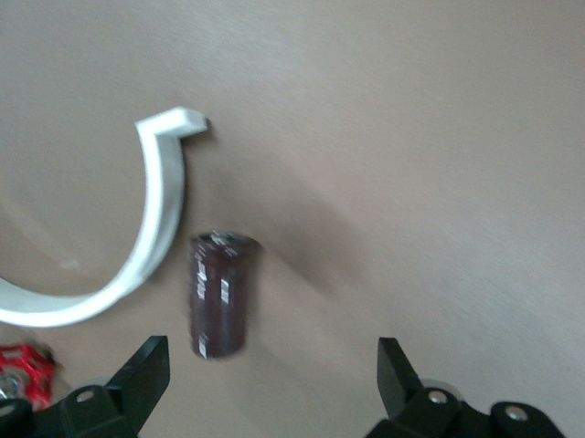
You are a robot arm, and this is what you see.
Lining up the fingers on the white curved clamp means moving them 0.144 m to the left and 0.011 m up.
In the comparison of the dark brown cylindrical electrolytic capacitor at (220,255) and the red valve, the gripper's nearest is the dark brown cylindrical electrolytic capacitor.
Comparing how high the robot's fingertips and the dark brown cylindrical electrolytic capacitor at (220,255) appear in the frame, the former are lower.
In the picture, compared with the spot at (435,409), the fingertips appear higher.
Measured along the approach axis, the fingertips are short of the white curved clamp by 0.036 m.
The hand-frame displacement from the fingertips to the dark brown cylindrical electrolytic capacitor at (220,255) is 0.025 m to the left, 0.046 m up and 0.008 m forward.
